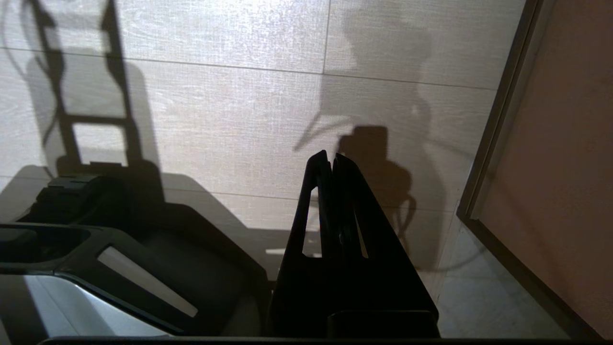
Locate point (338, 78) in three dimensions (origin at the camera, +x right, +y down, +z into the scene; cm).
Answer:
(4.2, -13.1, 43.2)

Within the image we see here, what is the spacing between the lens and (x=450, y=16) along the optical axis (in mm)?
401

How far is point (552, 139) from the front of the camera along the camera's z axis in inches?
13.60

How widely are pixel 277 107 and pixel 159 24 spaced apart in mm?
188

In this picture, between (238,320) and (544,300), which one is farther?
(238,320)

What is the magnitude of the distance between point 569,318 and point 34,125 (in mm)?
711

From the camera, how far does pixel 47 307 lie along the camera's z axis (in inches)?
10.70

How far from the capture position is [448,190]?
1.613ft

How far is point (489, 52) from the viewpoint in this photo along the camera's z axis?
16.37 inches

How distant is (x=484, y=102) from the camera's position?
439 mm

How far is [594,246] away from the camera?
28.7 centimetres

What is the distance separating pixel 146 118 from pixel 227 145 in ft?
0.40

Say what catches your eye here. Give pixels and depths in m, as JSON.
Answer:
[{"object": "dark-framed panel", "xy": [565, 158], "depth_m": 0.326}]

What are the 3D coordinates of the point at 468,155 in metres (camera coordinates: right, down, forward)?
(0.242, -0.026, 0.469)

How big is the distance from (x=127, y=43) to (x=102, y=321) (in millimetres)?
345

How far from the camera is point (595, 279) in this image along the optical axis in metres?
0.28

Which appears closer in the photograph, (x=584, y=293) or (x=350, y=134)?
(x=584, y=293)
